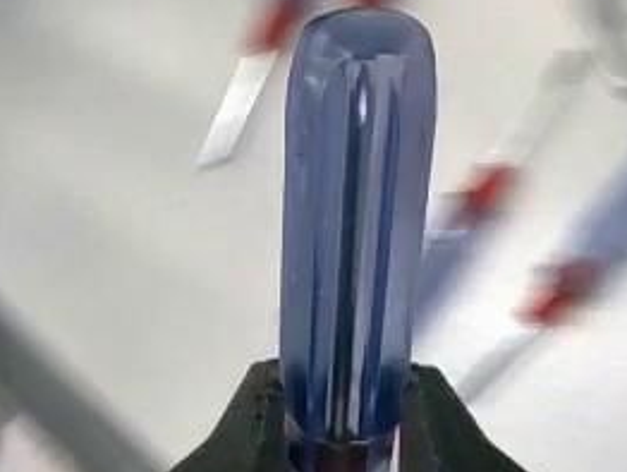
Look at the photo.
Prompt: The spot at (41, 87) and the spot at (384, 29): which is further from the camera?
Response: spot at (41, 87)

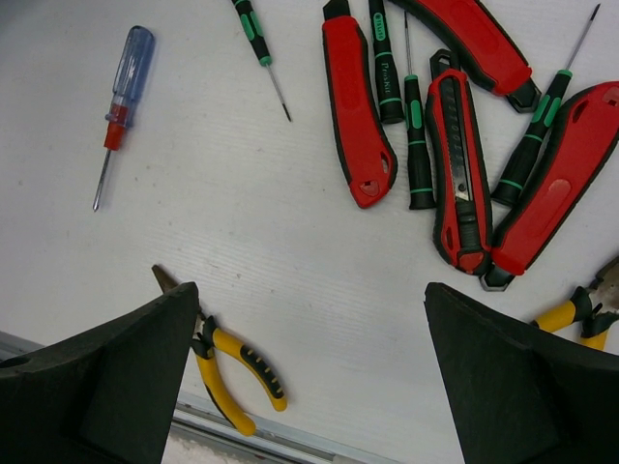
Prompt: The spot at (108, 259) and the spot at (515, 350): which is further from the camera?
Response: spot at (108, 259)

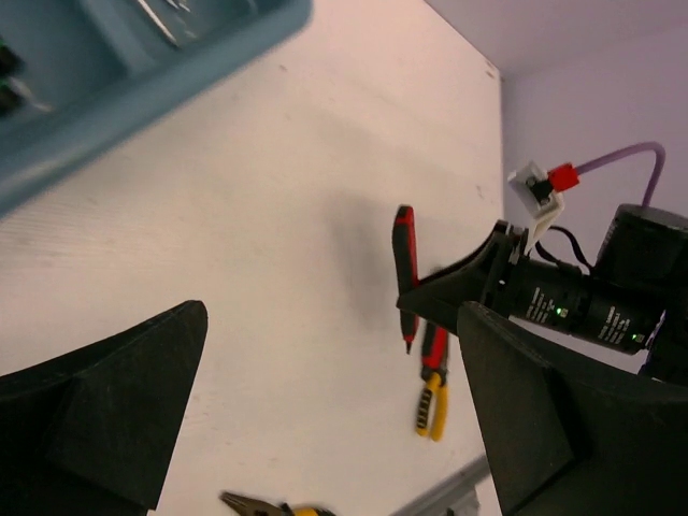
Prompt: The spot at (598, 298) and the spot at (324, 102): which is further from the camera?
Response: spot at (324, 102)

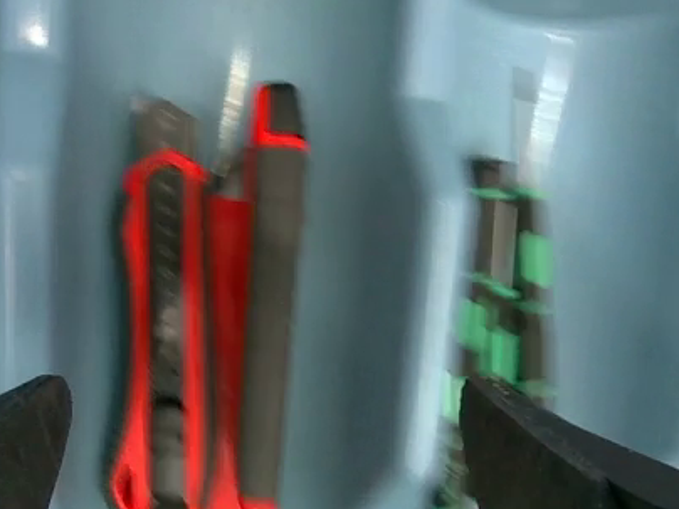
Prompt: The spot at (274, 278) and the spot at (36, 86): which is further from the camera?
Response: spot at (274, 278)

